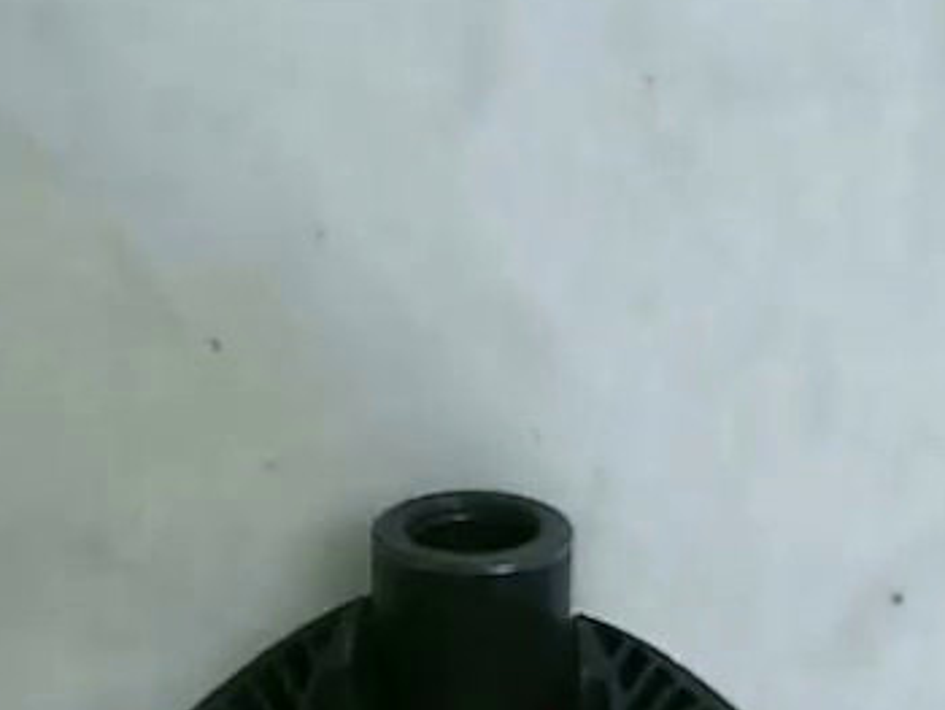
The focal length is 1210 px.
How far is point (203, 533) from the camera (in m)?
0.122
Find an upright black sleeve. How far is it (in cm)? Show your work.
Pixel: (468, 692)
Opposite edges: (357, 693), (579, 693)
Span in pixels = 579 - 357 = 222 px
True span ≈ 2.2 cm
Depth = focal length · true span / span in pixels = 1210 · 2.2 / 222 = 12.0 cm
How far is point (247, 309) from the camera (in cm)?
11.6
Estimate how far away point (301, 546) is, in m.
0.123
